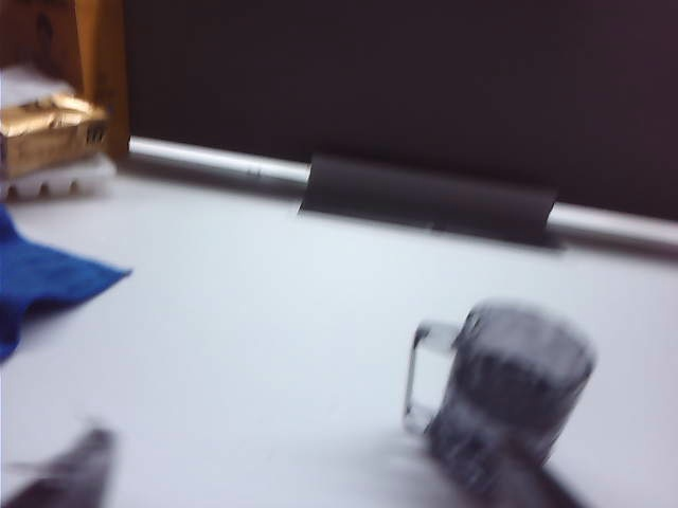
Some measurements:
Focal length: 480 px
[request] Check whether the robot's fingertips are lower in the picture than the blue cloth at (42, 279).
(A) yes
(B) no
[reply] (A)
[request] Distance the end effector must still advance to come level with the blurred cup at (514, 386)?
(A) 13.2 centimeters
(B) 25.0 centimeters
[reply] (A)
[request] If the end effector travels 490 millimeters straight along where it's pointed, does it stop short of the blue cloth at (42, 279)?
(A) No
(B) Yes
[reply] (A)
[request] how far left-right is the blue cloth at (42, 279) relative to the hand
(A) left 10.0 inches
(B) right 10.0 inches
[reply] (A)
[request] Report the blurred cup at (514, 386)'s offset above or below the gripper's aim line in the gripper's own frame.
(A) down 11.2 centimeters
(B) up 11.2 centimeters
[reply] (A)
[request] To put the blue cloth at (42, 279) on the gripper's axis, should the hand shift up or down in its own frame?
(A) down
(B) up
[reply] (A)
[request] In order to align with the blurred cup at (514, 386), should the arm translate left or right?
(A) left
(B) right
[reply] (B)
